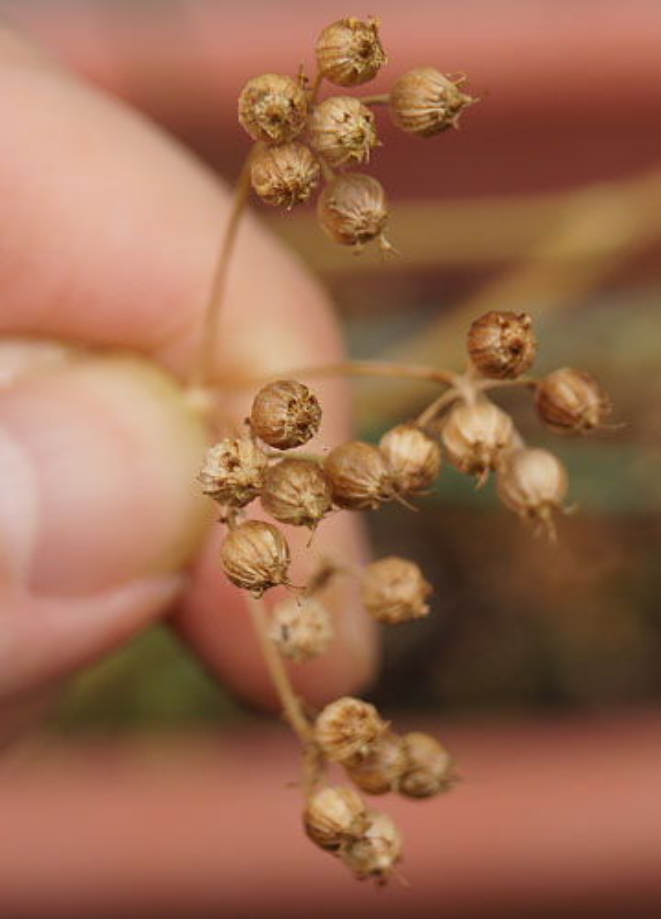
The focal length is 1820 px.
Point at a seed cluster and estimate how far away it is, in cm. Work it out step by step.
Location: (390, 460)
Edges: (368, 26), (375, 879)
Size in pixels = √((375 − 368)² + (879 − 26)²) = 853 px
Actual size ≈ 4.2 cm
Distance = focal length × actual size ÷ size in pixels = 1820 × 4.2 ÷ 853 = 9.0 cm
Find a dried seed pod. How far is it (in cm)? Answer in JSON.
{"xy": [533, 484], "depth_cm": 9.3}
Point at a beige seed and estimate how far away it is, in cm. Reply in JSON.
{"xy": [393, 590], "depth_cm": 9.7}
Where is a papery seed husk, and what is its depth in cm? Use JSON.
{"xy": [426, 102], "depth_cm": 9.0}
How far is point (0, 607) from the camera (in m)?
0.123
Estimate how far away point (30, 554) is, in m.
0.124
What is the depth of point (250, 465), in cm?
8.8
